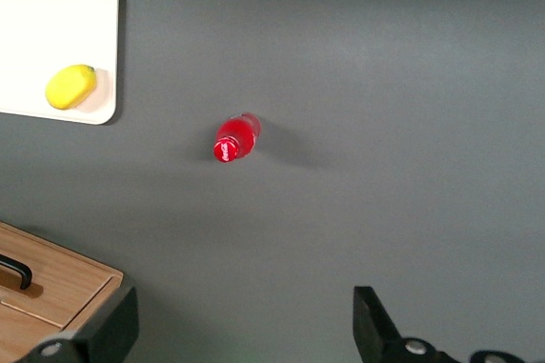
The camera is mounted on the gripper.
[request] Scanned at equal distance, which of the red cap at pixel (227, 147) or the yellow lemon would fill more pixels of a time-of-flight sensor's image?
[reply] the yellow lemon
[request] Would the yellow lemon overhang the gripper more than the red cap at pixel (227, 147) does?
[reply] yes
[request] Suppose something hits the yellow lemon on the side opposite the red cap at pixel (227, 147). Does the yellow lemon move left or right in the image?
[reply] right
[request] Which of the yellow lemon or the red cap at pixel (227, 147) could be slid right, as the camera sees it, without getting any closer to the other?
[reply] the red cap
